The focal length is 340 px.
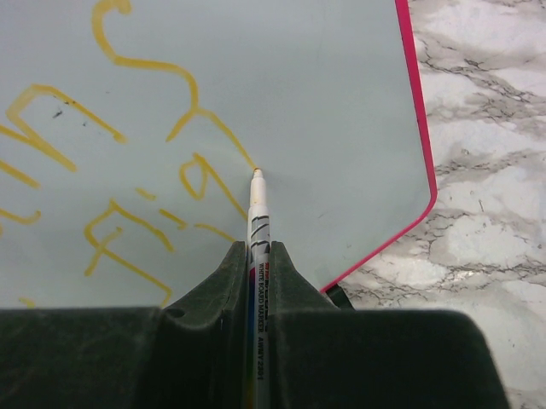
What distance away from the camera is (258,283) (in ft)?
0.320

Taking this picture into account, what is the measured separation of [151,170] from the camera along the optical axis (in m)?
0.155

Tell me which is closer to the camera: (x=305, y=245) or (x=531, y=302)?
(x=305, y=245)

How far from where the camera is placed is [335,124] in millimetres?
184

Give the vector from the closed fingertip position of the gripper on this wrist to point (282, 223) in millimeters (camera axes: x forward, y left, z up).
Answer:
(69, -11, 8)

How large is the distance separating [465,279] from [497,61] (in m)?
0.213

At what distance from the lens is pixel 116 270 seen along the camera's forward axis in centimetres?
18.3

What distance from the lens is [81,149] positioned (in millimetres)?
136

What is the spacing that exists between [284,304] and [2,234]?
0.442ft

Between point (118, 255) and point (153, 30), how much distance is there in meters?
0.113

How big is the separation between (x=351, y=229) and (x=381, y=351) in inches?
9.02

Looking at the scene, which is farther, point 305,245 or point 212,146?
point 305,245

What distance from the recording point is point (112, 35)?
0.378ft

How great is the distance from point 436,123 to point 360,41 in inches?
7.91

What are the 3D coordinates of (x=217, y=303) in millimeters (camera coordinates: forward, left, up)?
(82, 14, -24)

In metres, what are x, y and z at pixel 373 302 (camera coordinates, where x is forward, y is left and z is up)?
(0.301, -0.088, -0.087)

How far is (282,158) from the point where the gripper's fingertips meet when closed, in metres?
0.058

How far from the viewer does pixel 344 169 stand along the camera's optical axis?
0.691ft

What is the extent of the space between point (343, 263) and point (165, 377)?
26.2 centimetres

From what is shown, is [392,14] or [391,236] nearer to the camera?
[392,14]

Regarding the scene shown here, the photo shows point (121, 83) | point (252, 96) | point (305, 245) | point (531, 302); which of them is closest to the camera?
point (121, 83)

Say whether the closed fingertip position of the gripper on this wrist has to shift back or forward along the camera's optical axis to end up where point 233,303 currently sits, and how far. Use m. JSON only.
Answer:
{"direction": "back", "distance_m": 0.068}

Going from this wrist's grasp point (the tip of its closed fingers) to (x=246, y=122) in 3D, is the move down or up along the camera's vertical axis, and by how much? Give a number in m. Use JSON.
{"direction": "up", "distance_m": 0.060}

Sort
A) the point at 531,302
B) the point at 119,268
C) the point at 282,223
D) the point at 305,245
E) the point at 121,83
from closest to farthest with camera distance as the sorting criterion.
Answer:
1. the point at 121,83
2. the point at 119,268
3. the point at 282,223
4. the point at 305,245
5. the point at 531,302

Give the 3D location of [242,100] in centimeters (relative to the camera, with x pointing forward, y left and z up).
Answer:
(15.3, 1.5, 4.8)

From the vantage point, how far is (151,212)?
0.551 feet

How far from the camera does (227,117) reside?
0.508ft
